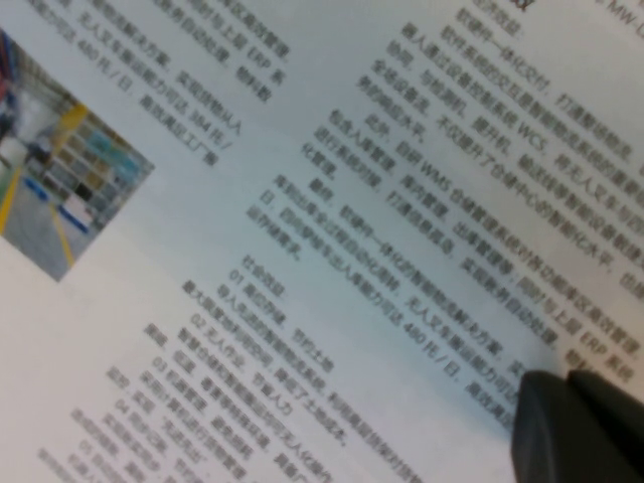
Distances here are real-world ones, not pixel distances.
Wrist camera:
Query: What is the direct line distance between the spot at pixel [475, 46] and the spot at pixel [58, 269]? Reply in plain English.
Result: Going straight from the spot at pixel [475, 46] to the spot at pixel [58, 269] covers 0.107 m.
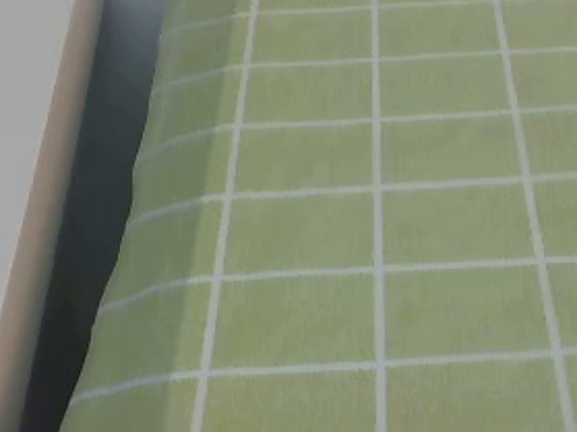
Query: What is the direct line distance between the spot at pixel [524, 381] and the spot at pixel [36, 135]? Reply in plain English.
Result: Going straight from the spot at pixel [524, 381] to the spot at pixel [36, 135] covers 0.228 m.
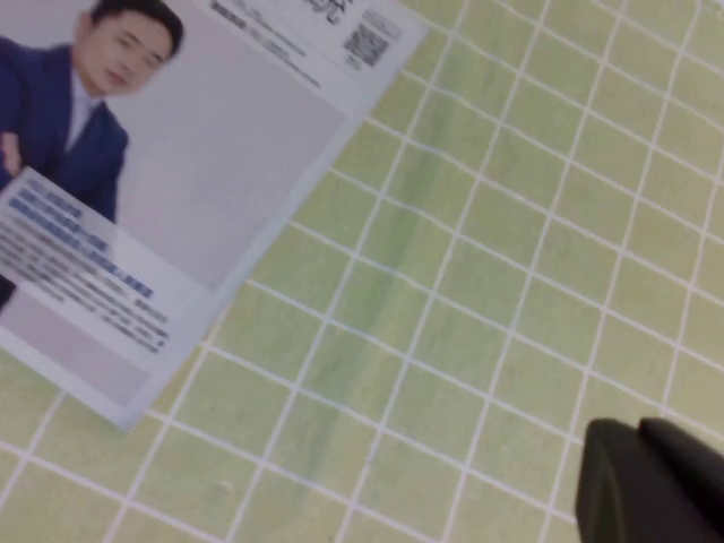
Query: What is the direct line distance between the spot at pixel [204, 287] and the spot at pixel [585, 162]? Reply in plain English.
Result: Going straight from the spot at pixel [204, 287] to the spot at pixel [585, 162] covers 0.243 m.
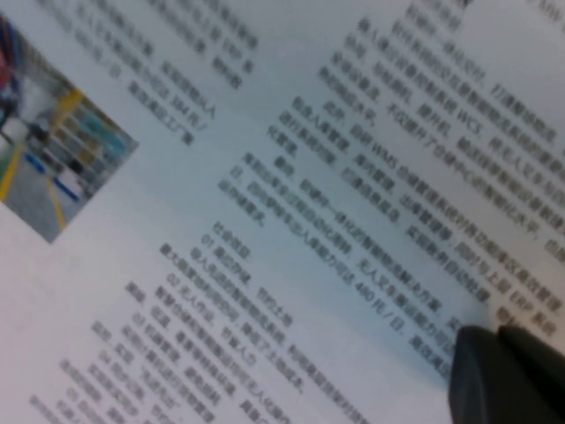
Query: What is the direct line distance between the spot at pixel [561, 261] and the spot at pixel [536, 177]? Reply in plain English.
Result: Going straight from the spot at pixel [561, 261] to the spot at pixel [536, 177] covers 0.020 m.
